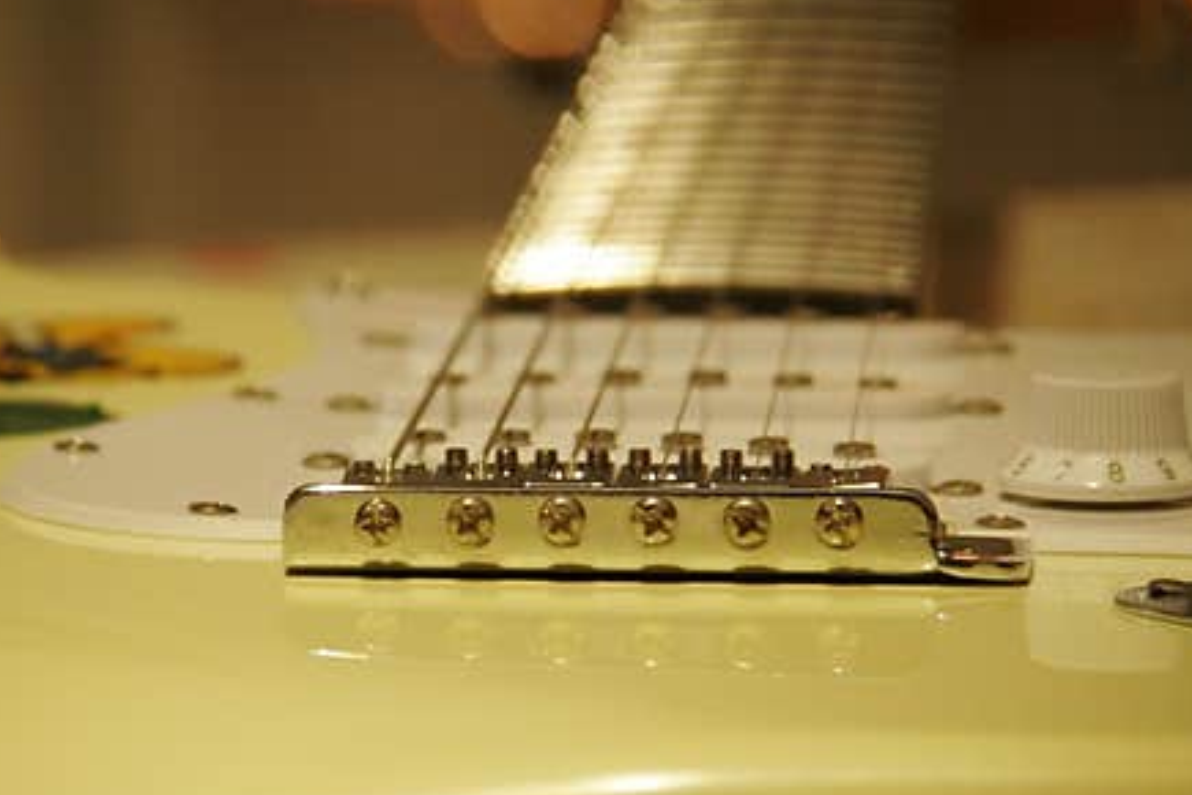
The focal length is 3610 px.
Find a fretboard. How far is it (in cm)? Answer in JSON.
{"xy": [752, 124], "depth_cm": 56.3}
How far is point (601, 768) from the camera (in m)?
0.356
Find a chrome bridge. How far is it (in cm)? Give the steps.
Location: (634, 519)
Opposite edges: (289, 514), (1028, 541)
Size in the image = √((1028 − 289)² + (541 − 514)²) = 739 px
Physical size ≈ 8.3 cm
Depth = focal length × physical size ÷ size in the image = 3610 × 8.3 ÷ 739 = 40.5 cm
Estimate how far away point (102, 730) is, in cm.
37.0
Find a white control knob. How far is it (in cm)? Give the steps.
Location: (1108, 445)
Opposite edges: (1015, 450), (1190, 442)
Size in the image = √((1190 − 1015)² + (450 − 442)²) = 175 px
Physical size ≈ 2.0 cm
Depth = focal length × physical size ÷ size in the image = 3610 × 2.0 ÷ 175 = 41.3 cm
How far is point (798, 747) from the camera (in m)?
0.355
